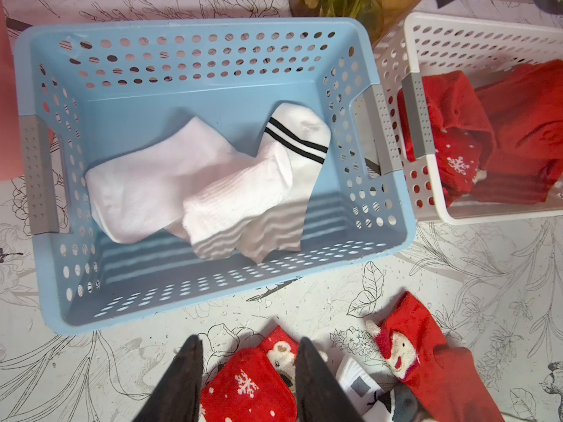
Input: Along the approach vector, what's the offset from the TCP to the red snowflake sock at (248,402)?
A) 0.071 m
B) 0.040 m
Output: A) 0.071 m
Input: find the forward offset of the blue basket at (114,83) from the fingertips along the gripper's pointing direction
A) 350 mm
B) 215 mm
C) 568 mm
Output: B) 215 mm
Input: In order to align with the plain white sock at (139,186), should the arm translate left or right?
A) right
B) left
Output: B) left
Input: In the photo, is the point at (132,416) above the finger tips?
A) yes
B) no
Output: B) no
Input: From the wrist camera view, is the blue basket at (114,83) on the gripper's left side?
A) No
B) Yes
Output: B) Yes
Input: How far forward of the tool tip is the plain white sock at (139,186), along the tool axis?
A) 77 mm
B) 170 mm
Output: B) 170 mm
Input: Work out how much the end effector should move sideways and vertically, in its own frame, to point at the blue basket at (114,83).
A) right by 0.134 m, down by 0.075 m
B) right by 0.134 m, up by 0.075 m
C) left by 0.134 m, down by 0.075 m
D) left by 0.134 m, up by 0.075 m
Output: D) left by 0.134 m, up by 0.075 m
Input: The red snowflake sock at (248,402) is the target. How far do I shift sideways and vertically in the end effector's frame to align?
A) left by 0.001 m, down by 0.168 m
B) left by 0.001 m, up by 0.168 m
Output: A) left by 0.001 m, down by 0.168 m
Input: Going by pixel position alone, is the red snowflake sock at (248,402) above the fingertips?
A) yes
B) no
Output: B) no
